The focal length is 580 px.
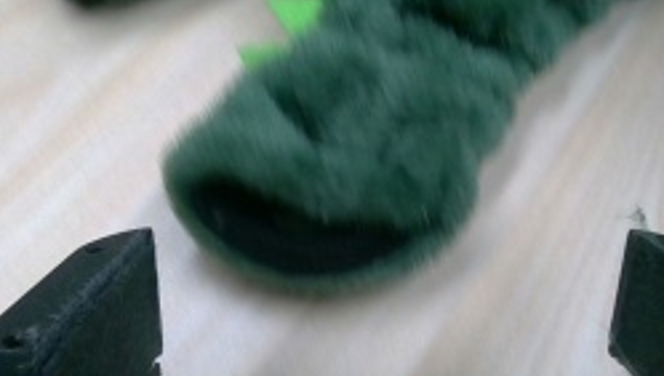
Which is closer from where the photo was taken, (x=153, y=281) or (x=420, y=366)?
(x=153, y=281)

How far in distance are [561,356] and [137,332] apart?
97 mm

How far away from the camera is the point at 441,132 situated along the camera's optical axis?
134 millimetres

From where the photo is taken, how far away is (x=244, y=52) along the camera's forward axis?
176mm

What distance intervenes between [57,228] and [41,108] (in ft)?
0.129

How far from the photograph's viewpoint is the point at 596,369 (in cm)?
13.0

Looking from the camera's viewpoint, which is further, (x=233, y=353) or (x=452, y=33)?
(x=452, y=33)

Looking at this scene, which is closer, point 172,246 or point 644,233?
point 644,233

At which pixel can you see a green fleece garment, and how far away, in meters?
(372, 116), 0.135 meters

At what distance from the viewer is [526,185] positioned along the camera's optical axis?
154 mm

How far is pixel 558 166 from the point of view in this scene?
0.517 ft

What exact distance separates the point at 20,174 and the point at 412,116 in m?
0.103

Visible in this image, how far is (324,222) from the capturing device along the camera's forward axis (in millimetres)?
130

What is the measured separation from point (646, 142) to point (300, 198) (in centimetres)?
10.3

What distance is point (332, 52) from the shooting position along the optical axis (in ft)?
0.465

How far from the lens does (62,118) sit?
0.162 meters

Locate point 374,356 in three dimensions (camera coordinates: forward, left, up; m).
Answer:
(0.131, -0.010, -0.039)

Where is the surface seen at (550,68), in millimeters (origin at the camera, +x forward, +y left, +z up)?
(174, -65, 36)
